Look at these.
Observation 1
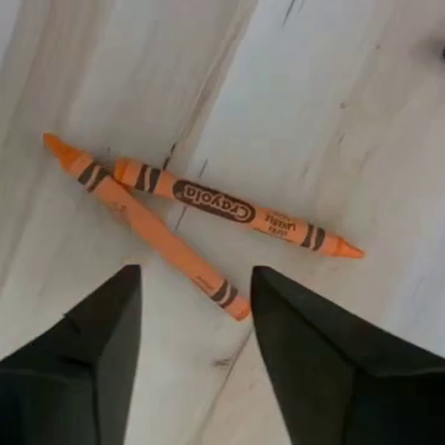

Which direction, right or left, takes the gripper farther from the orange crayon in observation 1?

right

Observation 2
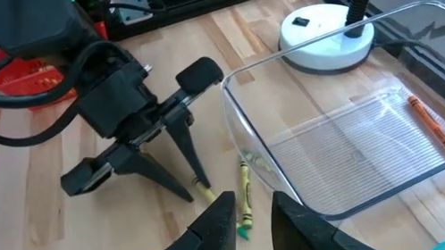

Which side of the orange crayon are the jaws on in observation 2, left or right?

left

